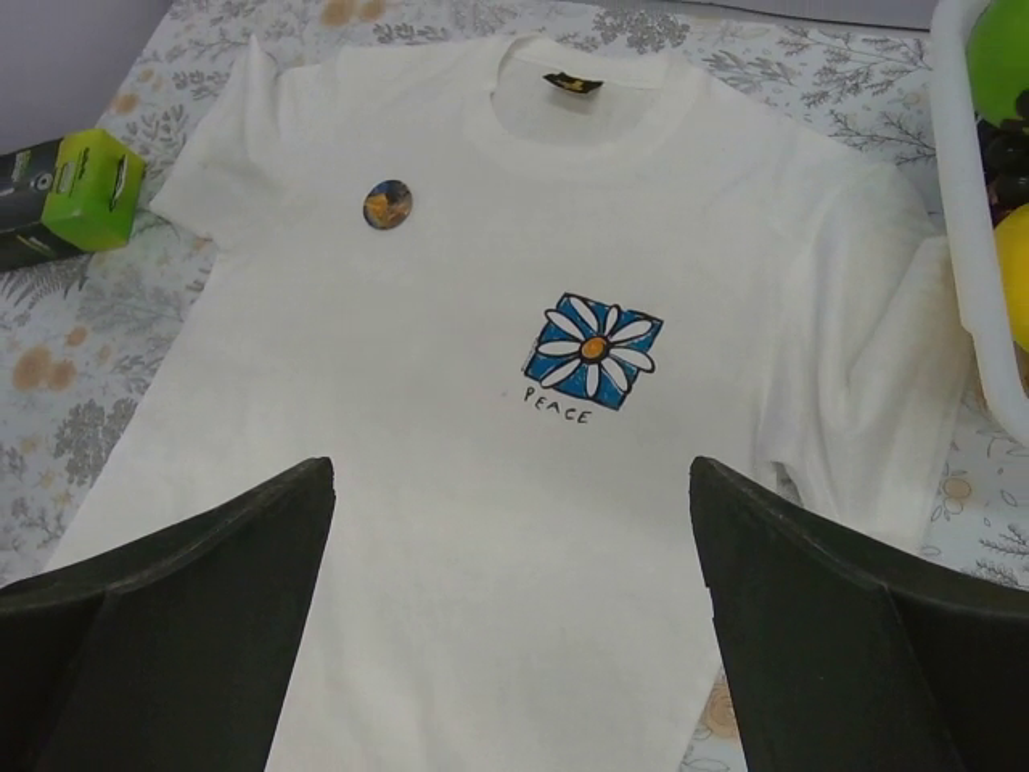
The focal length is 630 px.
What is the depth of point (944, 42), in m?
0.315
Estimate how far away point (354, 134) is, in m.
0.557
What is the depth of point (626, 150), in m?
0.471
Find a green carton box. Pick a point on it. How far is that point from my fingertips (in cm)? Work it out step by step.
Where the fingertips would meet: at (509, 474), depth ~ 14.9 cm
Green carton box: at (69, 192), depth ~ 56.8 cm
Forward = object depth - fingertip depth = 56.8 - 14.9 = 41.9 cm
Right of the fingertips ~ -40.3 cm
Down from the fingertips ~ -20.2 cm
Distance = sqrt(forward**2 + right**2 + down**2) = sqrt(41.9**2 + (-40.3)**2 + (-20.2)**2) = 61.5 cm
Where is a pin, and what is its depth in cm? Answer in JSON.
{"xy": [388, 205], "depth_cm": 51.6}
